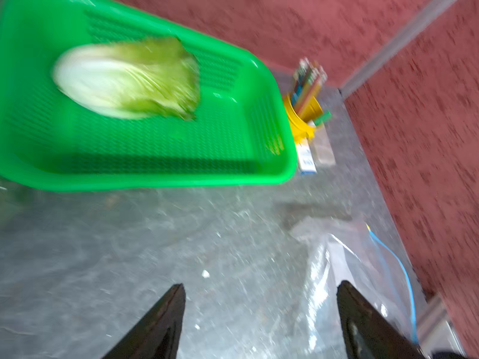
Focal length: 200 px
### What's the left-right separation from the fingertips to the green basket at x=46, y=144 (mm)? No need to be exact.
Estimate: 265 mm to the left.

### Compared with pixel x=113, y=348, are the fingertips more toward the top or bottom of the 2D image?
The fingertips are nearer the top of the 2D image than pixel x=113, y=348.

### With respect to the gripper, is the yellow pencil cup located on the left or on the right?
It's right for the yellow pencil cup.

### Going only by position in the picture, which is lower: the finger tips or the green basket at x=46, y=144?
In the picture, the finger tips appear lower than the green basket at x=46, y=144.

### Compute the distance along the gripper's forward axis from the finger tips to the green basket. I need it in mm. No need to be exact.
Looks like 178 mm.

